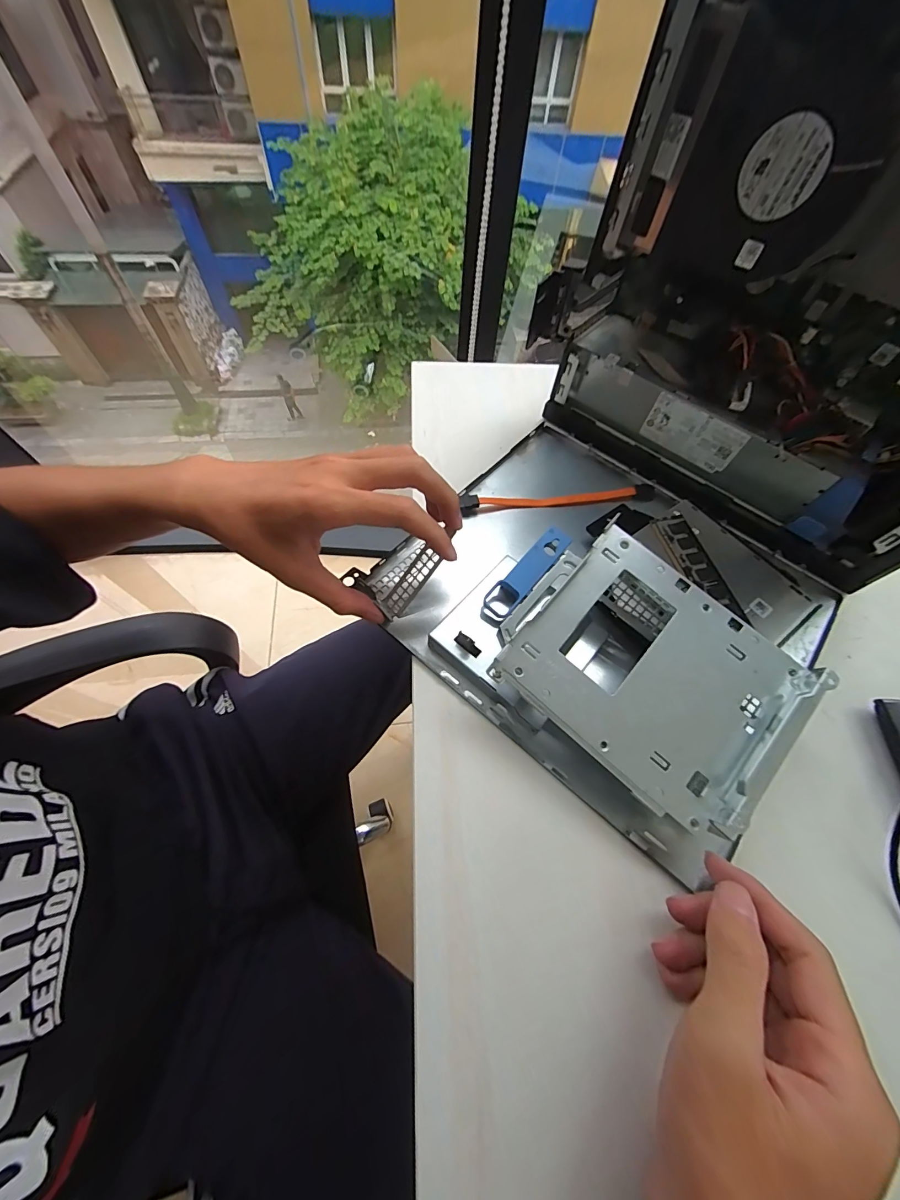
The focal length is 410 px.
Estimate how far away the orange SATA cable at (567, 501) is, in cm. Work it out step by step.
Edge pixels: (458, 505), (655, 494)
Real span: about 17.6 cm
Apparent span = sqrt((655 - 458)^2 + (505 - 494)^2) = 197 px
Depth = focal length * real span / apparent span = 410 * 17.6 / 197 = 36.6 cm
